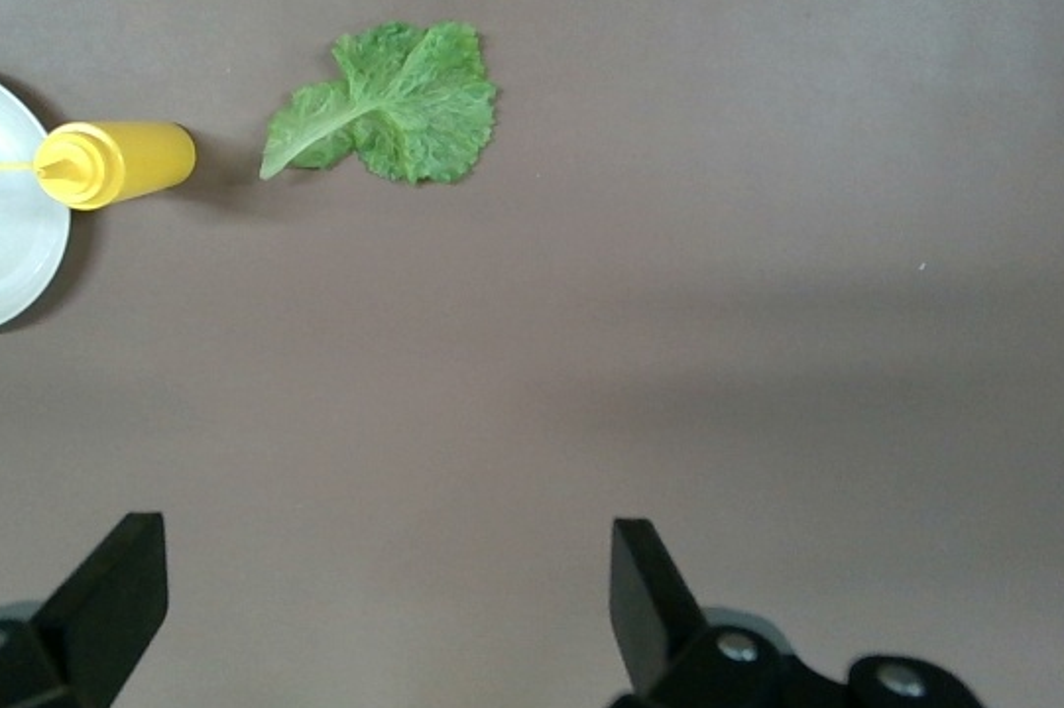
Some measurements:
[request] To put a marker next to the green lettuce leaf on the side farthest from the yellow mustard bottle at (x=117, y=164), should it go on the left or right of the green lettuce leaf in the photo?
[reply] right
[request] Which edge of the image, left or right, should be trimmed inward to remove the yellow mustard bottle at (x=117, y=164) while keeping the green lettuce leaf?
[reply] left
